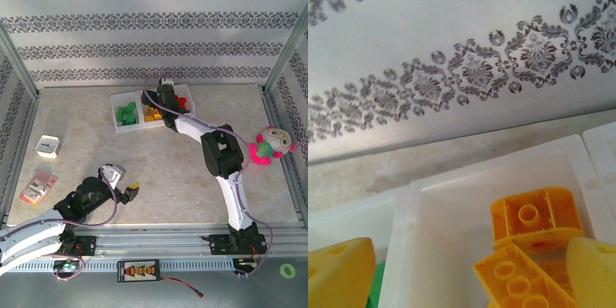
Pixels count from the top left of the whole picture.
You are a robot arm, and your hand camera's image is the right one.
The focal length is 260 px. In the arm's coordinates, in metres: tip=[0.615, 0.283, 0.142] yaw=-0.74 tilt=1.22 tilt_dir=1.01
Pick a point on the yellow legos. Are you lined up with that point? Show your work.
Yellow legos: pixel (535, 216)
Going straight down, the gripper lands at: (524, 293)
Offset right in the image: about 0.012 m
Offset up in the image: about 0.048 m
Image right, in the arm's axes = (cos(yaw), sin(yaw)) = (cos(-0.74), sin(-0.74)) = (0.738, -0.674)
Image up, in the arm's axes = (-sin(yaw), cos(yaw)) = (0.674, 0.738)
Move = offset right * image right + offset up * image up = 0.012 * (0.738, -0.674) + 0.048 * (0.674, 0.738) = (0.041, 0.027) m
Goal = tip + move = (0.615, 0.283) + (0.041, 0.027) = (0.656, 0.310) m
Distance to move = sqrt(0.041^2 + 0.027^2) = 0.049 m
Lined up (within 0.02 m)? 0.049 >= 0.02, so no
